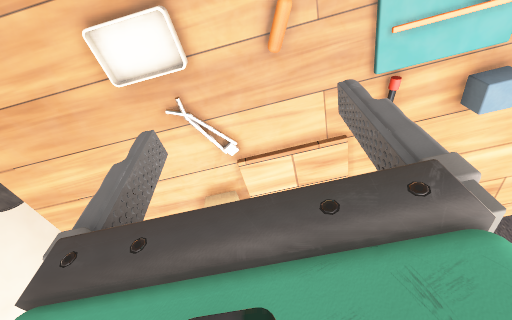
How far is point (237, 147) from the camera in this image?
514mm

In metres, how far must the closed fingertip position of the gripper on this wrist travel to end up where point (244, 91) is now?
0.32

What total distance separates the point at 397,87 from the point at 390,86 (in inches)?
0.46

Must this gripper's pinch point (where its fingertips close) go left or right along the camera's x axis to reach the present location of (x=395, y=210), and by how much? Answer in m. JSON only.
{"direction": "right", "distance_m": 0.037}

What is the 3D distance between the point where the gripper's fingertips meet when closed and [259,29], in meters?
0.30

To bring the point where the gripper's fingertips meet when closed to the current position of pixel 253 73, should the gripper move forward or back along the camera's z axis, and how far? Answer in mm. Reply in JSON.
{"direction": "forward", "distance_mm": 282}

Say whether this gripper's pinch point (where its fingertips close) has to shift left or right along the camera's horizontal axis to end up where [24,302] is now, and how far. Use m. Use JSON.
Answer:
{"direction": "left", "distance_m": 0.050}

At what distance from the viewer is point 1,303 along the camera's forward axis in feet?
4.36

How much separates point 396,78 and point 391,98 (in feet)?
0.12

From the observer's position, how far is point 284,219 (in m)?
0.06

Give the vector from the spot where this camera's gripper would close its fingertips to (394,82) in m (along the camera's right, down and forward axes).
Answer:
(0.253, -0.114, 0.290)

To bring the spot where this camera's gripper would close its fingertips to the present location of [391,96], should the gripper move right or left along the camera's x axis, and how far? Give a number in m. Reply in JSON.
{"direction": "right", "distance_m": 0.258}

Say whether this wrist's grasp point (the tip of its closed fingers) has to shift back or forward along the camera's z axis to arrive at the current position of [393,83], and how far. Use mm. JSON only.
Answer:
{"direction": "forward", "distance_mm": 292}

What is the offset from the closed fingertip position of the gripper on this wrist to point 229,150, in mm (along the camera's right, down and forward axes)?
(-49, 4, 364)

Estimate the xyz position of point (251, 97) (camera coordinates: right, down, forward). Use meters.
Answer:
(-0.008, -0.116, 0.460)

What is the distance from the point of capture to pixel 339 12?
0.38m

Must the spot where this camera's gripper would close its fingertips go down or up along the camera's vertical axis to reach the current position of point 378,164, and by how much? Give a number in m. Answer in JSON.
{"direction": "down", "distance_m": 0.026}

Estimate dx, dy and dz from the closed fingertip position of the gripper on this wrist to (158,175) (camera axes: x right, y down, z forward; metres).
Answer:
(-0.051, 0.033, -0.007)

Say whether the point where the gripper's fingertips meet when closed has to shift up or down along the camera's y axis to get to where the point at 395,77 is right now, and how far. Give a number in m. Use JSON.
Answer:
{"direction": "up", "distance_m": 0.124}
